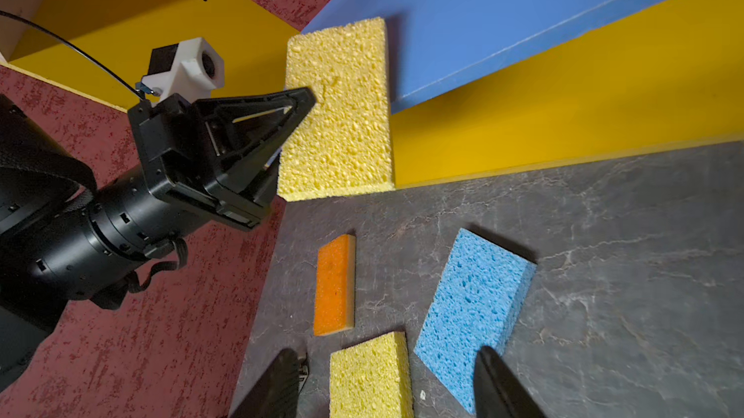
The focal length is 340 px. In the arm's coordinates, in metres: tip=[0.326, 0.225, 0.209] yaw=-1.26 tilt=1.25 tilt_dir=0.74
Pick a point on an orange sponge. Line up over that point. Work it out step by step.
Orange sponge: at (338, 255)
Going straight down, the gripper lands at: (643, 393)
Offset right in the picture ≈ -0.301 m
Offset up in the picture ≈ 0.160 m
Picture right, in the arm's axes = (cos(yaw), sin(yaw)) = (cos(-1.26), sin(-1.26)) = (0.306, -0.952)
Picture up, in the arm's axes = (-sin(yaw), cos(yaw)) = (0.952, 0.306)
Move = offset right * picture right + offset up * picture up = -0.301 * (0.306, -0.952) + 0.160 * (0.952, 0.306) = (0.060, 0.336) m
Goal = tip + move = (0.326, 0.225) + (0.060, 0.336) = (0.386, 0.561) m
Length of the move = sqrt(0.060^2 + 0.336^2) = 0.341 m
Lined up before the move (within 0.02 m)? 0.341 >= 0.02, so no
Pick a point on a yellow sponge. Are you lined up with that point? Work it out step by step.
Yellow sponge: at (338, 152)
Going straight down, the gripper lands at: (643, 393)
Offset right in the picture ≈ -0.069 m
Offset up in the picture ≈ 0.122 m
Picture right, in the arm's axes = (cos(yaw), sin(yaw)) = (cos(-1.26), sin(-1.26)) = (0.306, -0.952)
Picture up, in the arm's axes = (-sin(yaw), cos(yaw)) = (0.952, 0.306)
Move = offset right * picture right + offset up * picture up = -0.069 * (0.306, -0.952) + 0.122 * (0.952, 0.306) = (0.095, 0.103) m
Goal = tip + move = (0.326, 0.225) + (0.095, 0.103) = (0.421, 0.328) m
Length of the move = sqrt(0.095^2 + 0.103^2) = 0.140 m
Lined up (within 0.02 m)? 0.140 >= 0.02, so no
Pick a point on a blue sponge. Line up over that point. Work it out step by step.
Blue sponge: at (484, 282)
Going straight down, the gripper lands at: (643, 393)
Offset right in the picture ≈ -0.084 m
Offset up in the picture ≈ 0.078 m
Picture right, in the arm's axes = (cos(yaw), sin(yaw)) = (cos(-1.26), sin(-1.26)) = (0.306, -0.952)
Picture up, in the arm's axes = (-sin(yaw), cos(yaw)) = (0.952, 0.306)
Move = offset right * picture right + offset up * picture up = -0.084 * (0.306, -0.952) + 0.078 * (0.952, 0.306) = (0.049, 0.104) m
Goal = tip + move = (0.326, 0.225) + (0.049, 0.104) = (0.375, 0.329) m
Length of the move = sqrt(0.049^2 + 0.104^2) = 0.115 m
Lined up before the move (within 0.02 m)? 0.115 >= 0.02, so no
